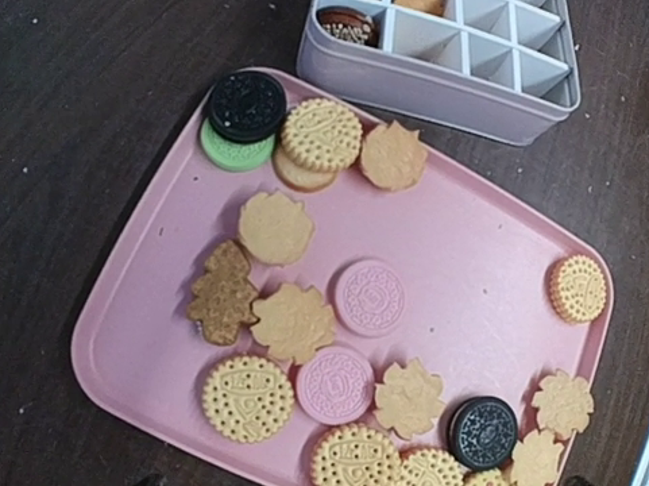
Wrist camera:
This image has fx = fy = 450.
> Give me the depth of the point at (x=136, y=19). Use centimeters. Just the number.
27.8
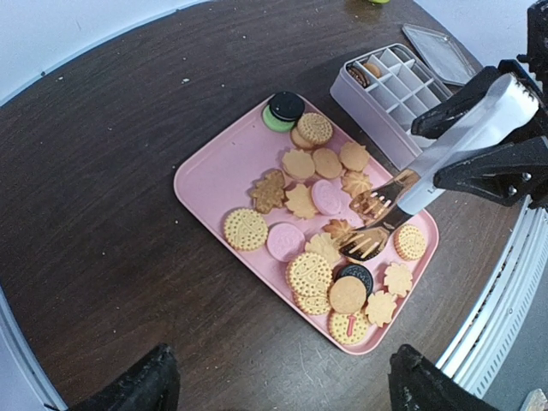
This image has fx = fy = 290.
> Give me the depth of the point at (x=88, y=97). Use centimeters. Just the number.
32.8
